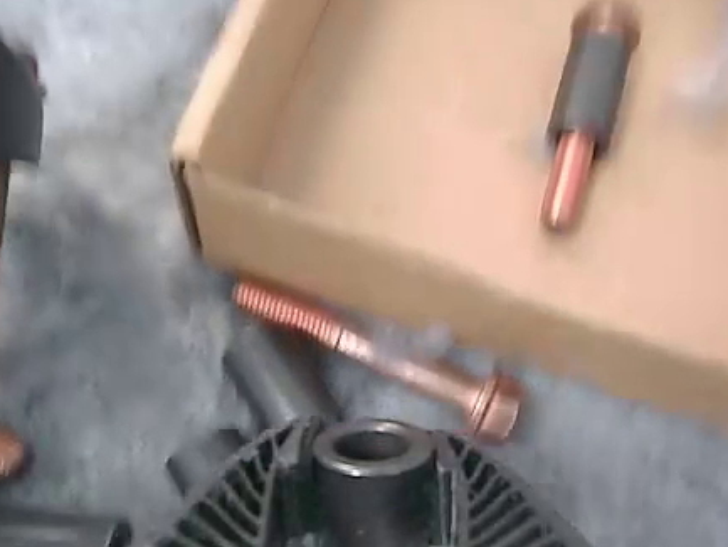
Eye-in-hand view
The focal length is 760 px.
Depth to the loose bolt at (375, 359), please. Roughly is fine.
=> 0.18 m
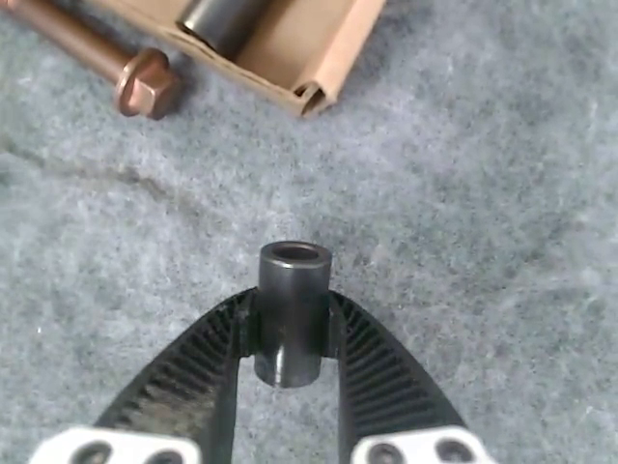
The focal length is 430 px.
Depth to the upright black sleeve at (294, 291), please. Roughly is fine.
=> 0.11 m
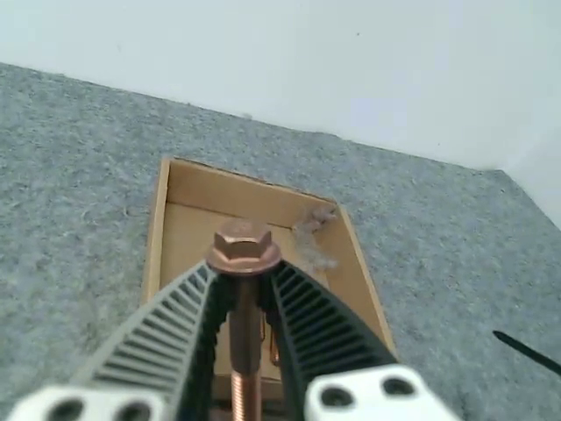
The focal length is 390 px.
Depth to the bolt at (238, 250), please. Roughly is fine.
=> 0.11 m
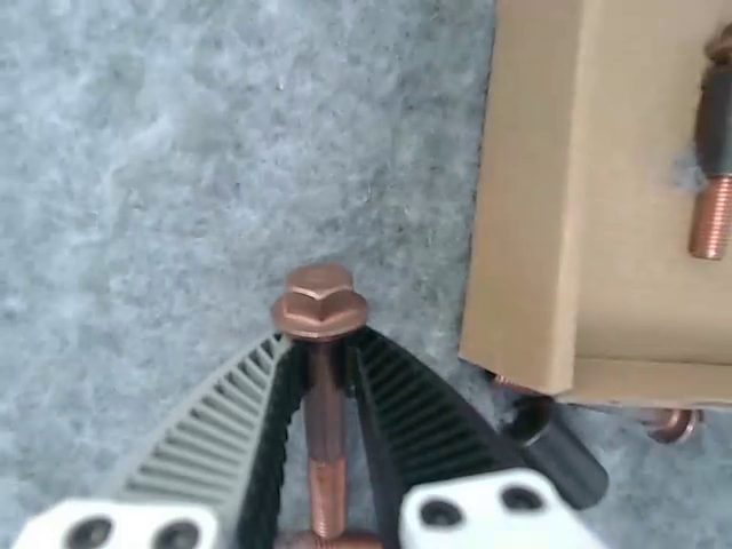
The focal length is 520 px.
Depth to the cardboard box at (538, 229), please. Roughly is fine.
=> 0.12 m
